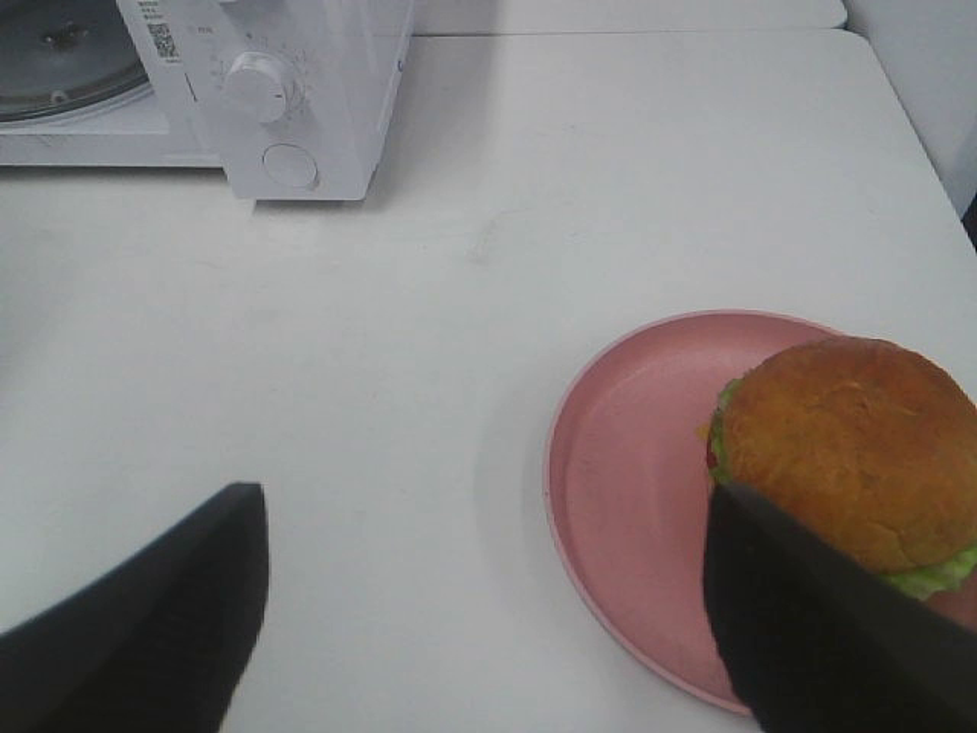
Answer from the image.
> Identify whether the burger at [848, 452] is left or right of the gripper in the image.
Right
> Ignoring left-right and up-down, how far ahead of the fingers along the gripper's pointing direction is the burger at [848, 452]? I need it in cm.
About 14.9 cm
